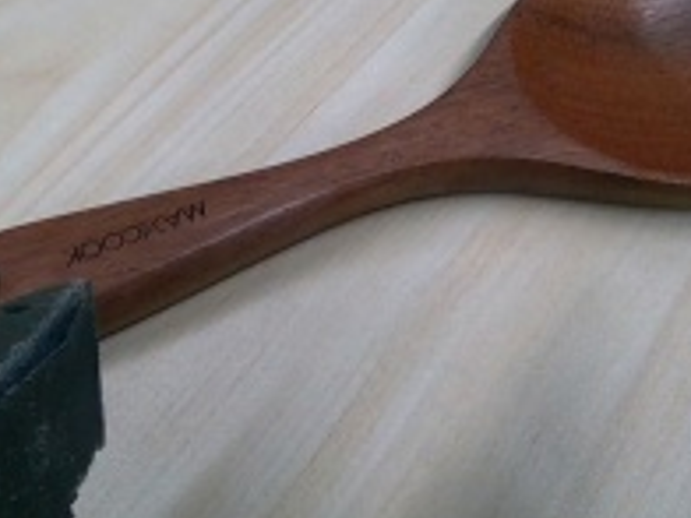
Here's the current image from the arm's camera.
Depth estimate for the surface at [467, 156], please. Use centimetres. Digits only.
=> 14.6
Compute the norm of the vector from the surface at [530, 509] to the surface at [273, 488]. Use centimetres. Digits only.
=> 4.3
For this photo, is the surface at [1, 82] or the surface at [280, 428] closer to the camera?
=> surface at [280, 428]
Next: the surface at [273, 488] or the surface at [661, 93], which is closer to the camera?
=> surface at [273, 488]
distance from camera to the surface at [530, 509] (centimetres)? Digits only.
=> 12.7
